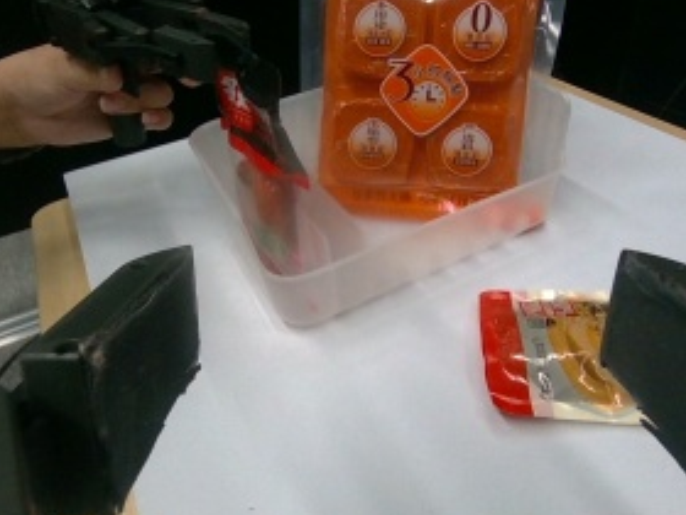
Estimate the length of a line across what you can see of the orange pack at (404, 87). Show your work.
Actual span ≈ 14.3 cm
Opposite edges: (324, 85), (524, 91)
Span in pixels = √((524 - 324)² + (91 - 85)²) = 200 px
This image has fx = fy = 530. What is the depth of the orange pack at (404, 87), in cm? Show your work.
Distance from the camera = focal length · actual span / span in pixels = 530 · 14.3 / 200 = 37.9 cm
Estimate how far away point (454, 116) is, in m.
0.378
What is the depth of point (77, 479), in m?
0.060
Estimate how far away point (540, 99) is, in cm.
37.2
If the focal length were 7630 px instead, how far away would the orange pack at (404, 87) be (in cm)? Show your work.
Distance from the camera = focal length · actual span / span in pixels = 7630 · 14.3 / 200 = 545.5 cm
